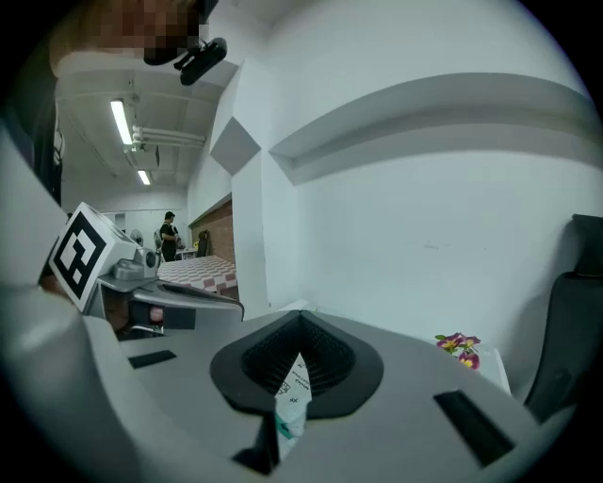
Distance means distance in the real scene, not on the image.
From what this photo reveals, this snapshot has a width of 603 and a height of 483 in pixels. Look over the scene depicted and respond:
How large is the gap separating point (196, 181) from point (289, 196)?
285.5cm

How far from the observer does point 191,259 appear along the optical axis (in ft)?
5.455

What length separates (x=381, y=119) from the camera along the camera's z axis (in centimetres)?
37.3

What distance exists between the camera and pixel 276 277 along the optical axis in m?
0.659

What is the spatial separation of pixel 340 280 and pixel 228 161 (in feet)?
2.961

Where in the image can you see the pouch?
(289, 397)

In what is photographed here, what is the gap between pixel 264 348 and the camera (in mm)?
63

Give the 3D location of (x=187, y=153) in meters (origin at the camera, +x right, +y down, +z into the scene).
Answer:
(-2.513, -1.928, 2.361)

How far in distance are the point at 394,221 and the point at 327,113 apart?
0.419m

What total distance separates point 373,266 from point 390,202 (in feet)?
0.757

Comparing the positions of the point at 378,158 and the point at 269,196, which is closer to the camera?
the point at 378,158

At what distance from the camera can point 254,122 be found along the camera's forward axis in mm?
541

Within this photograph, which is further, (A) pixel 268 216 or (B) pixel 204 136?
(B) pixel 204 136

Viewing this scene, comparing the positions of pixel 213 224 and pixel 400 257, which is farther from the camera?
pixel 213 224

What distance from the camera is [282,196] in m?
0.671

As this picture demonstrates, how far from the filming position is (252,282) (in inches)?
28.87

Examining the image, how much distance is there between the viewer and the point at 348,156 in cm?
50.8

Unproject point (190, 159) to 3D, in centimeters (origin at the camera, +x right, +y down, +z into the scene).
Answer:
(-264.0, -192.0, 262.1)
